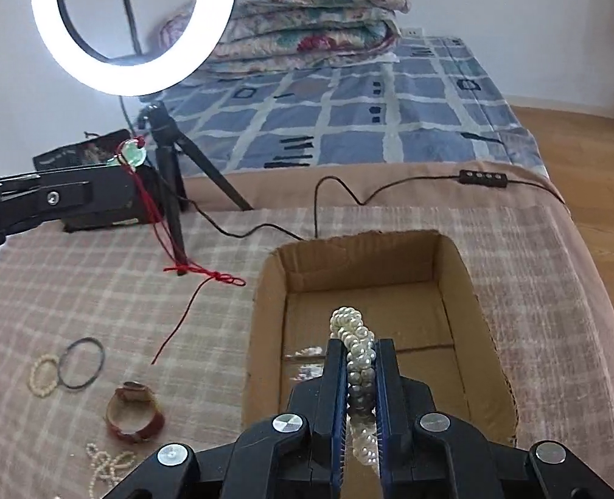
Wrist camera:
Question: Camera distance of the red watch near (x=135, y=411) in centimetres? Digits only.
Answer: 31.1

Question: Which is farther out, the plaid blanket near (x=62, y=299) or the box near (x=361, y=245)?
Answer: plaid blanket

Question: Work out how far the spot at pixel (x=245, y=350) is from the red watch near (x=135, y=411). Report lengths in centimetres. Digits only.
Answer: 12.9

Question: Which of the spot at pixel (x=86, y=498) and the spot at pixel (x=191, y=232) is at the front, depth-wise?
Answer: spot at pixel (x=86, y=498)

